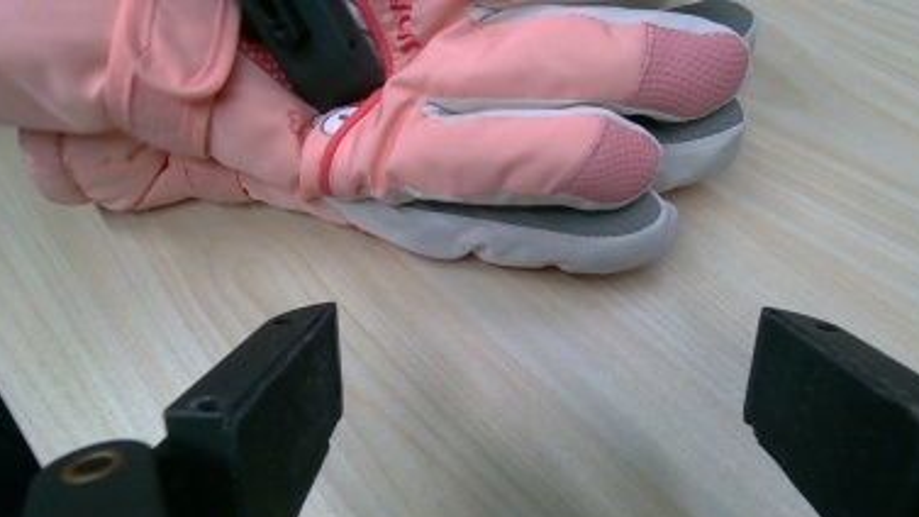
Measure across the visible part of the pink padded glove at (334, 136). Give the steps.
Real size ≈ 20.7 cm
Opposite edges: (23, 136), (737, 136)
Size in the image = 737 − 23 = 714 px
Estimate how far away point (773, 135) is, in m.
0.170
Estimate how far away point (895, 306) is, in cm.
14.1
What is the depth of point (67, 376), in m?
0.150
